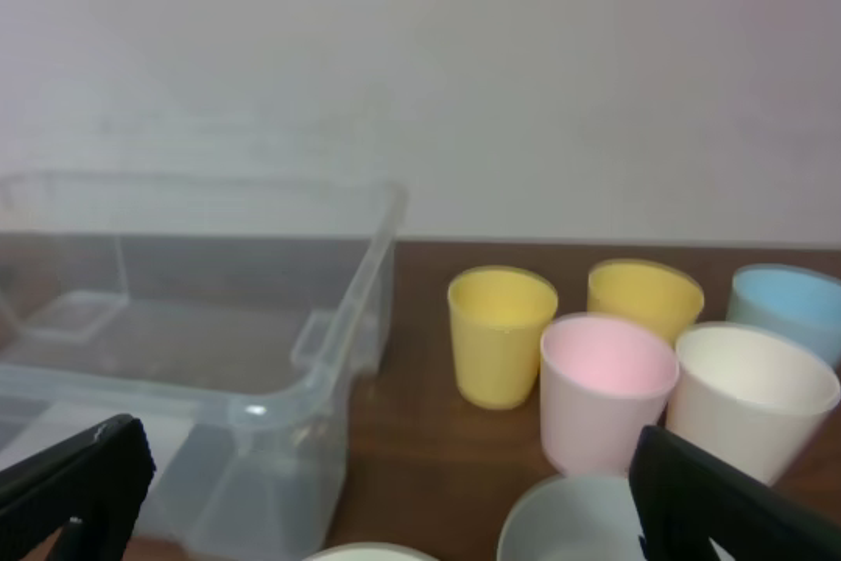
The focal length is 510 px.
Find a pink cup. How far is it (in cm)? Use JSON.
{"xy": [611, 363], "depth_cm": 33.3}
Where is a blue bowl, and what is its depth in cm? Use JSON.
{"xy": [790, 301], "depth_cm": 36.0}
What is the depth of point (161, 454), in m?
0.22
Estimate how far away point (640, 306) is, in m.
0.38
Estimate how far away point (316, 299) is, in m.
0.46
